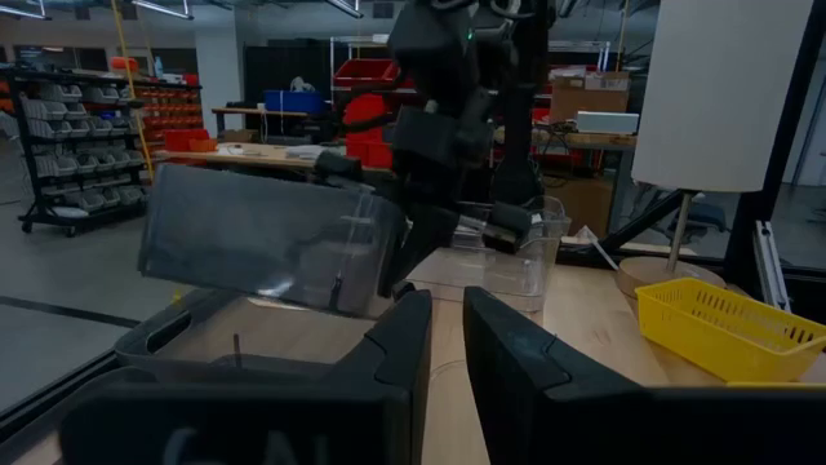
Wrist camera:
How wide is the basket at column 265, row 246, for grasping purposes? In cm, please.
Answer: 7.7 cm.
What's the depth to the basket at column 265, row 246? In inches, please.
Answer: 10.9 in.
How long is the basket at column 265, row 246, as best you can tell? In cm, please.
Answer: 16.5 cm.
